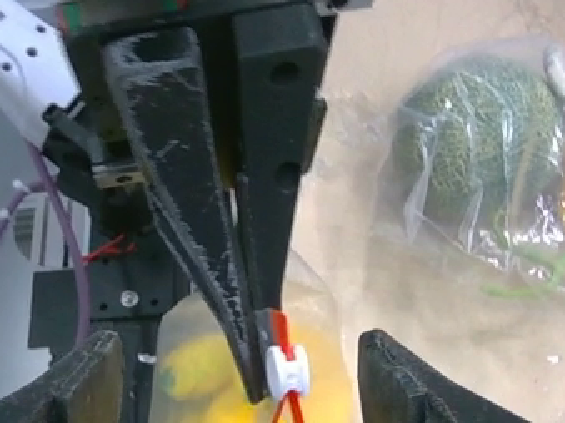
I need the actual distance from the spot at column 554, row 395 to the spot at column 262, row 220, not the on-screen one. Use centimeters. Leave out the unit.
35.6
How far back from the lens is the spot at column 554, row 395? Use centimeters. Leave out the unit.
45.6
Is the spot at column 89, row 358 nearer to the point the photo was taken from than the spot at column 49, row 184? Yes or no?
Yes.
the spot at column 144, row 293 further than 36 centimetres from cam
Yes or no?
Yes.
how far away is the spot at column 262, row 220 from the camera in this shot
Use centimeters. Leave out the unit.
18.6
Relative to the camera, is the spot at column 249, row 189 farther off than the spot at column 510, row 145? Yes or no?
No.
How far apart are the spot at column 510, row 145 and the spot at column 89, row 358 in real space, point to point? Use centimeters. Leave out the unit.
36.3
